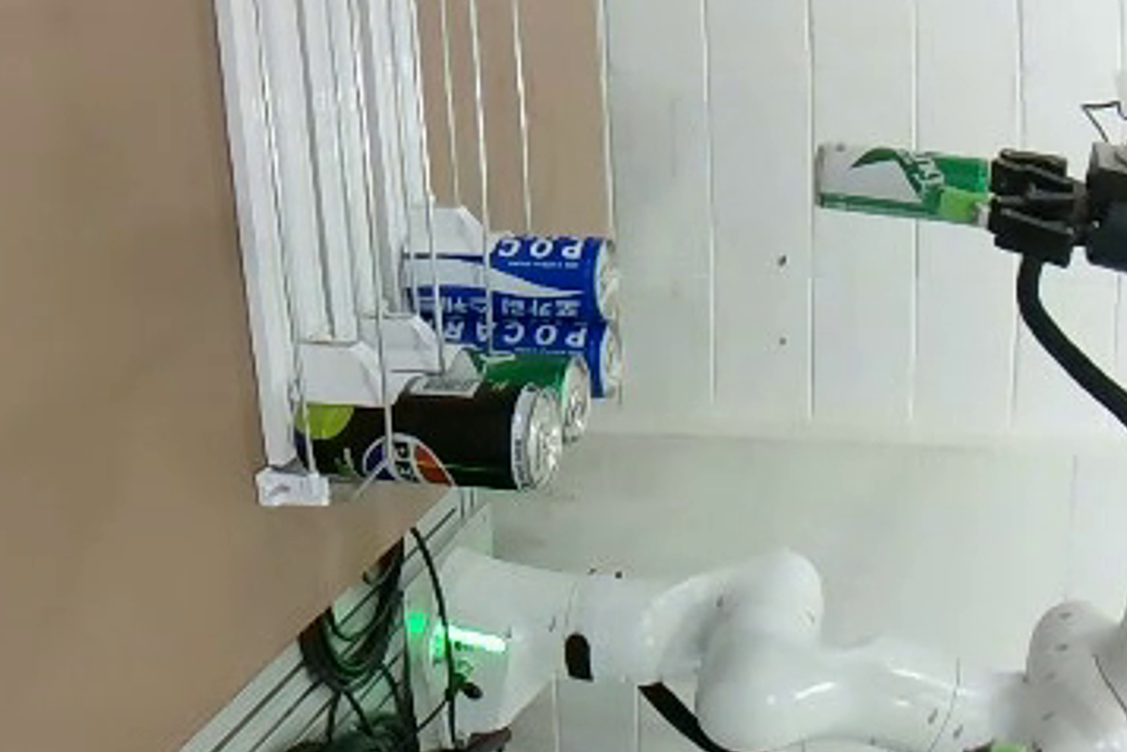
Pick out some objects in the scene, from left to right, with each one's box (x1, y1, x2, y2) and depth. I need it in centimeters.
- black and green can: [300, 376, 565, 490], 56.5 cm
- blue and white can: [401, 234, 619, 322], 70.7 cm
- blue and white can: [442, 316, 622, 398], 69.4 cm
- green can: [470, 351, 593, 442], 62.7 cm

